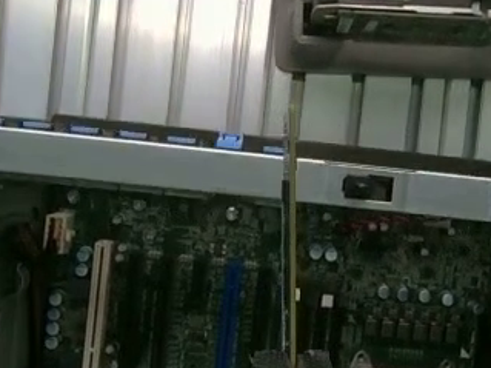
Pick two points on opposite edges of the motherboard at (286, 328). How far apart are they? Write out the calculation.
True size ≈ 28.2 cm
Endpoints: (40, 318), (479, 337)
Size in pixels = √((479 − 40)² + (337 − 318)²) = 439 px
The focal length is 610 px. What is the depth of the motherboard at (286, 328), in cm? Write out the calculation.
Distance from the camera = focal length × true size ÷ size in pixels = 610 × 28.2 ÷ 439 = 39.2 cm
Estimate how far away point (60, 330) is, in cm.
38.4
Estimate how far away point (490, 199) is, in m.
0.24
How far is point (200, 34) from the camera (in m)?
0.40
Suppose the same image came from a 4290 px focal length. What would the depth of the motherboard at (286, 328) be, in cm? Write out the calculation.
Distance from the camera = focal length × true size ÷ size in pixels = 4290 × 28.2 ÷ 439 = 275.6 cm
